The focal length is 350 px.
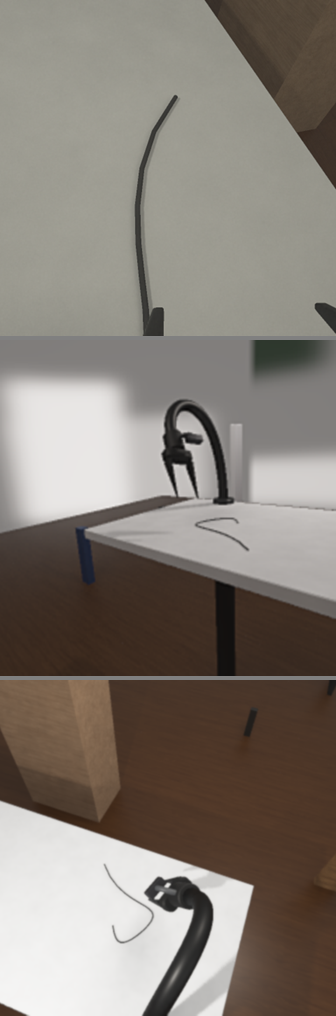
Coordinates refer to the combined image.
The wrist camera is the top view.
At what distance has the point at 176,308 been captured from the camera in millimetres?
240

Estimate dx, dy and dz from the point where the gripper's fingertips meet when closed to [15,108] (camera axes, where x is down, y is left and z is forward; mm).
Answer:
(-117, 172, 163)

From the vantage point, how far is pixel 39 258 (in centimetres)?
24.4

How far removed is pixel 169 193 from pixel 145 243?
0.162 feet

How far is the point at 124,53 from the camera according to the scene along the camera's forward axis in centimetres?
38.8

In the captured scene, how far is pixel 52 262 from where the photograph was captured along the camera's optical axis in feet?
0.799

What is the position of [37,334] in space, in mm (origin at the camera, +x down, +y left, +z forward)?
(104, 82, 217)

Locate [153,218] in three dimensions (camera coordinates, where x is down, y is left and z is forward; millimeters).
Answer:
(40, 12, 276)

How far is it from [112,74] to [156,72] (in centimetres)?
4.7

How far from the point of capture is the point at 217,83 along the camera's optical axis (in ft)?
1.257

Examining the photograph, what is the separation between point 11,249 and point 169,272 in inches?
4.48

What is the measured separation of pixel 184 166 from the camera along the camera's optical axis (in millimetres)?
311

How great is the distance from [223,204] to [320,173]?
0.107m

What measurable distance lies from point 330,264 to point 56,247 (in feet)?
0.696

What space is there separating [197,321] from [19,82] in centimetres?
26.9

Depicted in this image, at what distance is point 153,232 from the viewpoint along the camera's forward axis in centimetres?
27.0

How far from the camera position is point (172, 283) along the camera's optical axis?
9.81 inches

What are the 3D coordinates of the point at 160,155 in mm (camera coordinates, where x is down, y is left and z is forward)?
(-11, 7, 313)

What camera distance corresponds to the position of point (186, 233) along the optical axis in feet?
0.898
